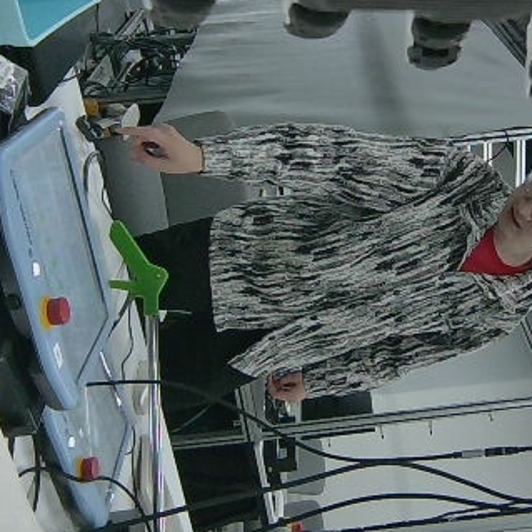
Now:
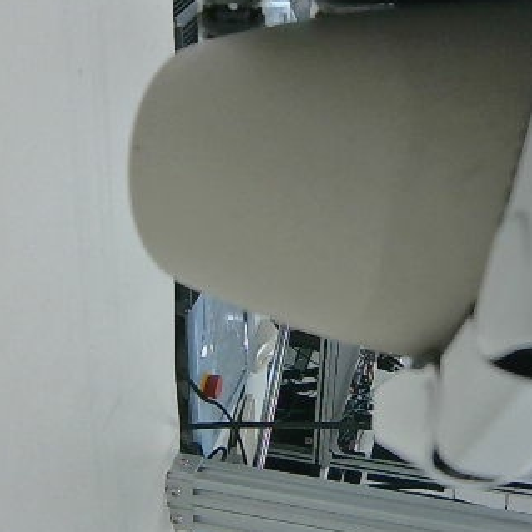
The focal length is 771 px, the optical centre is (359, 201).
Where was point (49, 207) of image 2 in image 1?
out of view
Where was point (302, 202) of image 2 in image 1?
out of view
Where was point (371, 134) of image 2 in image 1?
out of view
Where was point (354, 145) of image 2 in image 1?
out of view
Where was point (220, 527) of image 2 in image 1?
out of view
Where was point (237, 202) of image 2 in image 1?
out of view
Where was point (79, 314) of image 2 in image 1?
out of view
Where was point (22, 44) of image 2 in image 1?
out of view
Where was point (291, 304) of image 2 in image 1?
out of view
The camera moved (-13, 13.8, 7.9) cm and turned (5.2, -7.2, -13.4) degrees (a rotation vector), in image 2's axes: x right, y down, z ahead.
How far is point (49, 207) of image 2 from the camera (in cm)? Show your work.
Same point in image 1: out of view, so can't triangulate
Estimated depth ≈ 42.9 cm
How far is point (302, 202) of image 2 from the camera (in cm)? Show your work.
Same point in image 1: out of view, so can't triangulate
Estimated depth ≈ 11.7 cm
